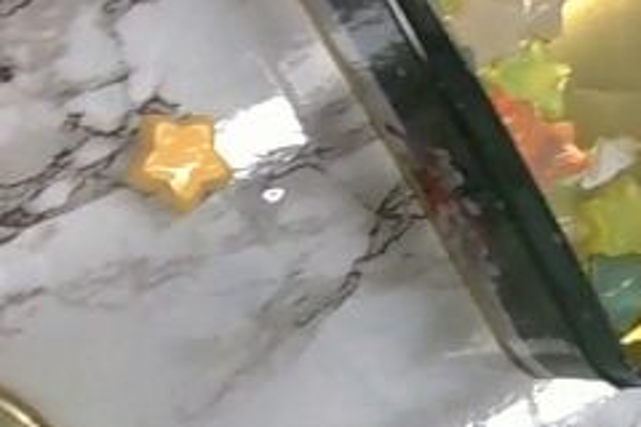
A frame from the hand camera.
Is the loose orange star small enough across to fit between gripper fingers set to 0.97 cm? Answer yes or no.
no
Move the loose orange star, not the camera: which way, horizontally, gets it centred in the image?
right
